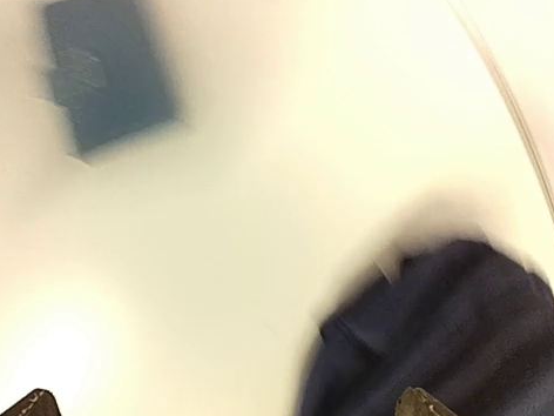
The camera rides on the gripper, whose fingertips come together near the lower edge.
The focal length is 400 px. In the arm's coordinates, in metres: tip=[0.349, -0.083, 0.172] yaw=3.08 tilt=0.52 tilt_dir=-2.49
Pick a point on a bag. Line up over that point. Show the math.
Bag: at (465, 360)
Where the gripper would land: (127, 262)
Error right in the picture ≈ 0.214 m
Error up in the picture ≈ -0.075 m
Picture right, in the arm's axes = (cos(yaw), sin(yaw)) = (cos(3.08), sin(3.08)) = (-0.998, 0.062)
Picture up, in the arm's axes = (-sin(yaw), cos(yaw)) = (-0.062, -0.998)
Move = error right × picture right + error up × picture up = 0.214 × (-0.998, 0.062) + (-0.075) × (-0.062, -0.998) = (-0.209, 0.088) m
New position = tip + move = (0.349, -0.083) + (-0.209, 0.088) = (0.140, 0.005) m
Distance to move = √((-0.209)² + 0.088²) = 0.227 m
Lined up to begin with (within 0.02 m)? 0.227 ≥ 0.02, so no
